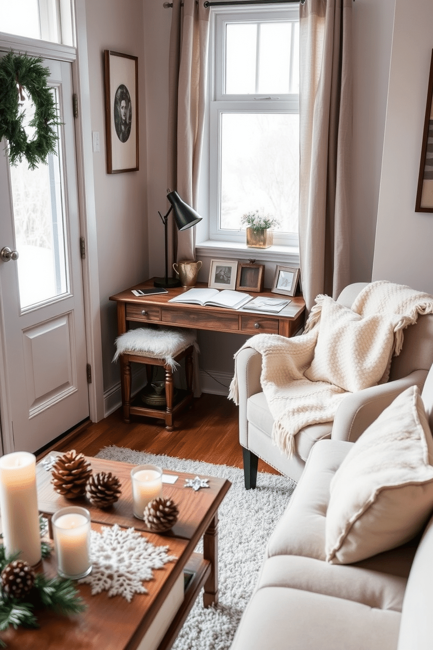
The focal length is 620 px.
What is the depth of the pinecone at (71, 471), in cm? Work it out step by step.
Edges: (71, 450), (71, 498)
Physical span ≈ 14.0 cm
Apparent span = 498 - 450 = 48 px
Distance = focal length · physical span / apparent span = 620 · 14.0 / 48 = 180.8 cm
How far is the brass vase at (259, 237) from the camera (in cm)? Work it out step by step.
Edges: (246, 237), (272, 237)
Physical span ≈ 15.3 cm
Apparent span = 272 - 246 = 26 px
Distance = focal length · physical span / apparent span = 620 · 15.3 / 26 = 364.8 cm
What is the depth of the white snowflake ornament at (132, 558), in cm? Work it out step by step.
Edges: (90, 538), (175, 559)
Physical span ≈ 21.6 cm
Apparent span = √((175 - 90)² + (559 - 538)²) = 88 px
Distance = focal length · physical span / apparent span = 620 · 21.6 / 88 = 152.2 cm
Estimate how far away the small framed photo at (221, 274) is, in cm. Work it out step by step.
Edges: (221, 259), (221, 289)
Physical span ≈ 17.4 cm
Apparent span = 289 - 259 = 30 px
Distance = focal length · physical span / apparent span = 620 · 17.4 / 30 = 359.6 cm
